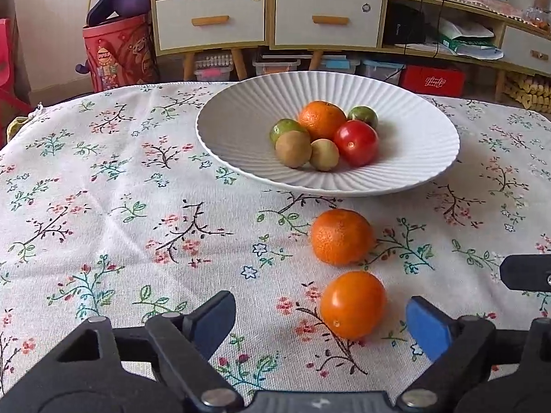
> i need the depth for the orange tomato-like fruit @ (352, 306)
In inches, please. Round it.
6
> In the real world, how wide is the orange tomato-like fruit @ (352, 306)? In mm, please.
35
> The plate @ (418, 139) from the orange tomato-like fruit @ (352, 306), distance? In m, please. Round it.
0.17
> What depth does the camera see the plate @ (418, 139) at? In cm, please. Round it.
28
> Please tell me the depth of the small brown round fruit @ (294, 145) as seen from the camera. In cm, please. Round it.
24
